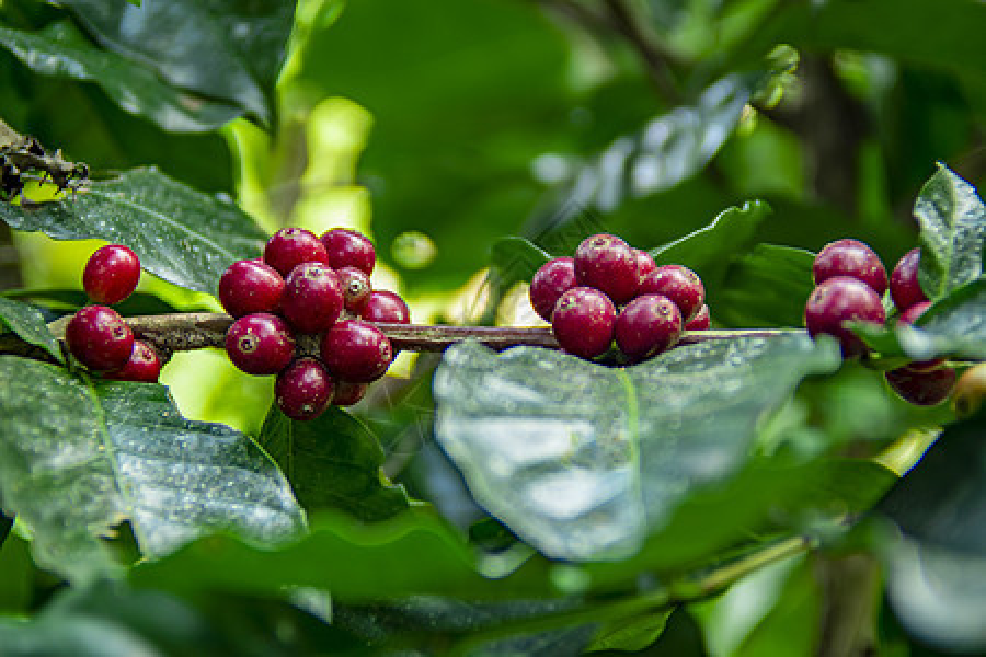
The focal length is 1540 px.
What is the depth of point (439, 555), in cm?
24.3
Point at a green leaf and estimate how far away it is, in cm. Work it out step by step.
Position in the image: (610, 434)
Edge pixels: (456, 465), (838, 364)
Span in the image = √((838 − 456)² + (465 − 364)²) = 395 px
Physical span ≈ 6.6 cm
Depth = focal length × physical span ÷ span in the image = 1540 × 6.6 ÷ 395 = 25.7 cm
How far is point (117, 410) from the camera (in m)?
0.305
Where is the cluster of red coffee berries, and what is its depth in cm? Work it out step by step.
Position in the image: (310, 318)
Edge pixels: (285, 228), (336, 404)
Span in the image = √((336 − 285)² + (404 − 228)²) = 183 px
Physical span ≈ 3.8 cm
Depth = focal length × physical span ÷ span in the image = 1540 × 3.8 ÷ 183 = 32.0 cm
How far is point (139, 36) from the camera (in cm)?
40.9
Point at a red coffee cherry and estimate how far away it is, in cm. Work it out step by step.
Position in the image: (842, 312)
Edge pixels: (805, 312), (884, 312)
Span in the image = 884 − 805 = 79 px
Physical span ≈ 1.5 cm
Depth = focal length × physical span ÷ span in the image = 1540 × 1.5 ÷ 79 = 29.2 cm
